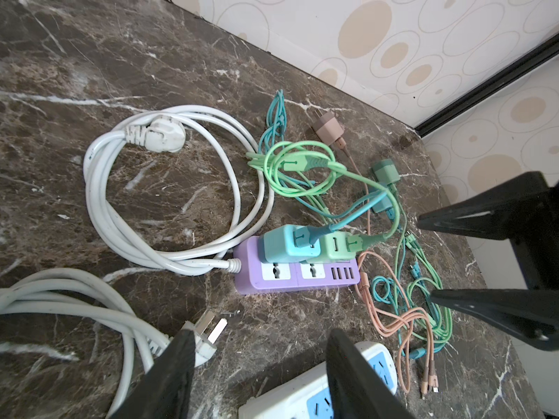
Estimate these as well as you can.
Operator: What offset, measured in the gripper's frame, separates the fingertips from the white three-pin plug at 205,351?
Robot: 3.9 cm left, 8.0 cm down and 5.2 cm forward
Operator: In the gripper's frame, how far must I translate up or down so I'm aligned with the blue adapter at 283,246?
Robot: 2.7 cm down
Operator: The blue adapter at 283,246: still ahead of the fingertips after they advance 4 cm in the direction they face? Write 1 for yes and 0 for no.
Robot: 1
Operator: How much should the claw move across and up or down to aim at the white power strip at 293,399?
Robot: 3.1 cm right and 13.5 cm down
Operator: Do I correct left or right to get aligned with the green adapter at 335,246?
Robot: Right
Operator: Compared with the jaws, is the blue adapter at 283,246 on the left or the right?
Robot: Right
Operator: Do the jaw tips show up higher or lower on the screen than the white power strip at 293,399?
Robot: Higher
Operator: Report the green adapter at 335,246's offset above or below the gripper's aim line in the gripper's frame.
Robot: 4.3 cm down
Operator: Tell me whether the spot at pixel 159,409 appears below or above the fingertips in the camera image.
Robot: Below
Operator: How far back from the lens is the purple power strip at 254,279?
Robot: 21.7 cm
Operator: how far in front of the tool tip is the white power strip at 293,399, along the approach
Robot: 4.8 cm
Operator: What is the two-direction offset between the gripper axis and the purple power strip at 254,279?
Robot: 0.2 cm left and 6.4 cm down
